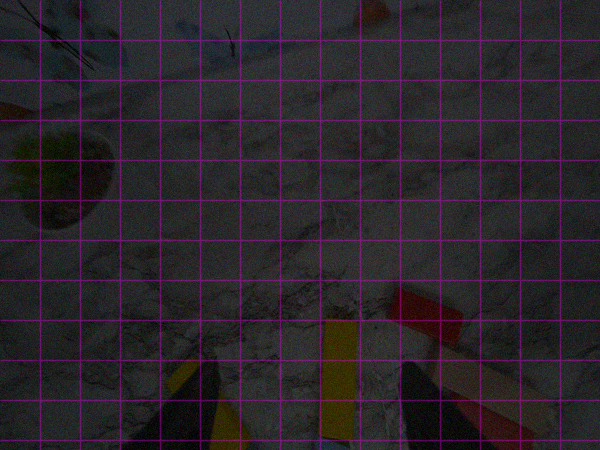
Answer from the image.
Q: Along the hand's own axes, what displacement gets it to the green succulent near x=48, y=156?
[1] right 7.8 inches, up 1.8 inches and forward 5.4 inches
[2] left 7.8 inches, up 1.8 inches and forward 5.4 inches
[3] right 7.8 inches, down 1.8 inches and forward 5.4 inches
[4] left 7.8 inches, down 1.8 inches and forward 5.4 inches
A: 2
